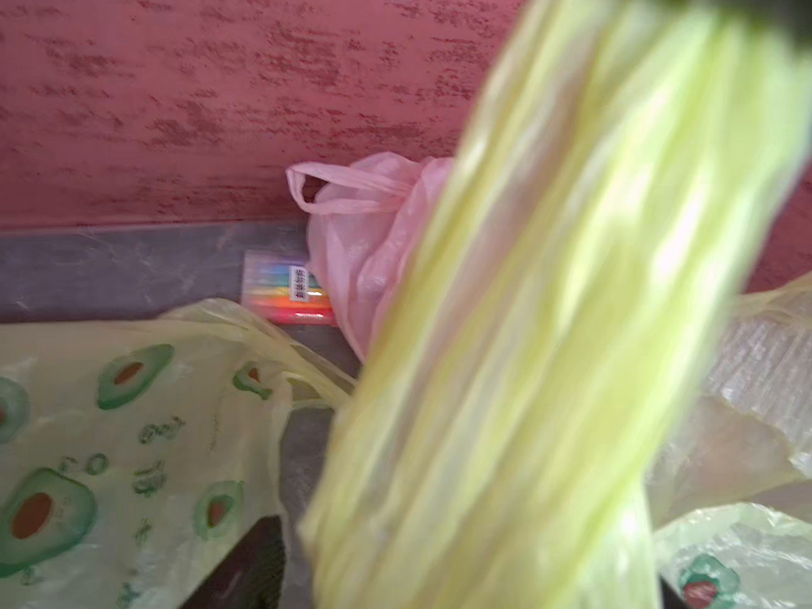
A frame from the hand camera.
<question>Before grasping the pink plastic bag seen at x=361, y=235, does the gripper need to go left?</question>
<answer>Yes</answer>
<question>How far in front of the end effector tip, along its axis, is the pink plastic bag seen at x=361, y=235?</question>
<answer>Something like 353 mm.</answer>
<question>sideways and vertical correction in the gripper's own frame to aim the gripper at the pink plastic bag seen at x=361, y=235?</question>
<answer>Move 71 mm left and 56 mm down.</answer>
